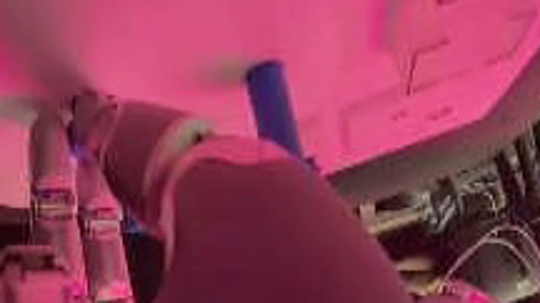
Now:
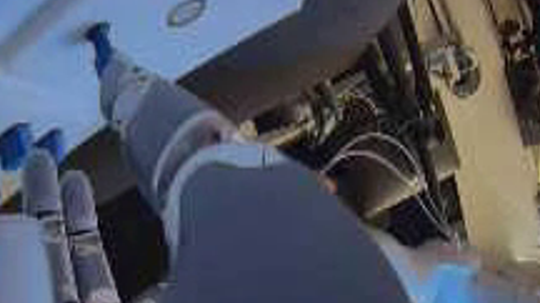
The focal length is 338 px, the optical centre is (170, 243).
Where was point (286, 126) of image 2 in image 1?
[401, 210]
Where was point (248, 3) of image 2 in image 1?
[461, 111]
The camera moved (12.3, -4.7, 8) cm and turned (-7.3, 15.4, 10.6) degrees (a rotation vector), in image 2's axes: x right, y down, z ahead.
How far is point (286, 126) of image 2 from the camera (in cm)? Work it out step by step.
Same point in image 1: (401, 210)
Lens distortion: too large to triangulate
Depth ≈ 151.9 cm
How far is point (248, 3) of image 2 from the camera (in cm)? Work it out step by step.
Same point in image 1: (461, 111)
Lens distortion: too large to triangulate
Depth ≈ 19.7 cm
